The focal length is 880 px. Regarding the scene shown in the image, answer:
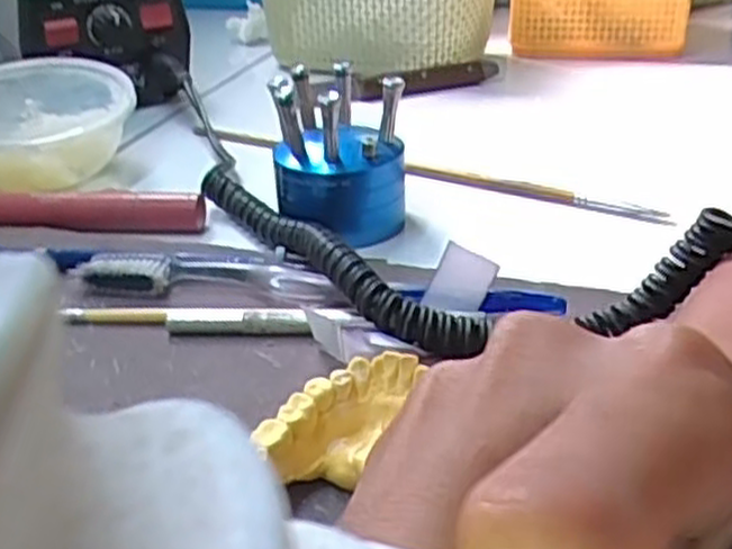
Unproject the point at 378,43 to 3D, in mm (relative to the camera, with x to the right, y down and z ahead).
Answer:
(8, -159, 606)

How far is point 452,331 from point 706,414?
0.605ft

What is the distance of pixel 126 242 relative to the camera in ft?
1.31

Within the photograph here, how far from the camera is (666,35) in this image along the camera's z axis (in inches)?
24.77

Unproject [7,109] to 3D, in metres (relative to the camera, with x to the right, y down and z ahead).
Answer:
(-0.182, -0.083, 0.444)

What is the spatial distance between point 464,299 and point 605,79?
0.35m

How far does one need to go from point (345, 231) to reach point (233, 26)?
1.351 feet

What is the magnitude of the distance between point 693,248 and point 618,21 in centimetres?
38.9

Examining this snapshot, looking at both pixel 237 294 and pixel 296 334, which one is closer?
pixel 296 334

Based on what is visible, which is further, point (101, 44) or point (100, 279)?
point (101, 44)

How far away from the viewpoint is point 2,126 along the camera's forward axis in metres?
0.43

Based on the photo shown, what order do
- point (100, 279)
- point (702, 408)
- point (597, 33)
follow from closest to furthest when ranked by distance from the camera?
1. point (702, 408)
2. point (100, 279)
3. point (597, 33)

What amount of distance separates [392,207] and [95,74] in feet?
0.65

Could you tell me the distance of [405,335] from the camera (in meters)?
0.30

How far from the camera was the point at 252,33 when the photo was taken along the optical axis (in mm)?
724

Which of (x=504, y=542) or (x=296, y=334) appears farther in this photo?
(x=296, y=334)

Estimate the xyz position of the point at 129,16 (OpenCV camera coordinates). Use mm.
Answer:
(-148, -162, 550)

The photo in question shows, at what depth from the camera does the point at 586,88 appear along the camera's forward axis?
0.60 m

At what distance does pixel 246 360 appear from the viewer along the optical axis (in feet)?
1.00

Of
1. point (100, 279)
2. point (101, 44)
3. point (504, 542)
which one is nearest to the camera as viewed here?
point (504, 542)

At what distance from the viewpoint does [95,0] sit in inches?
21.08

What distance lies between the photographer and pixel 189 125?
536mm

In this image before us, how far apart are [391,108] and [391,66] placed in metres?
0.24
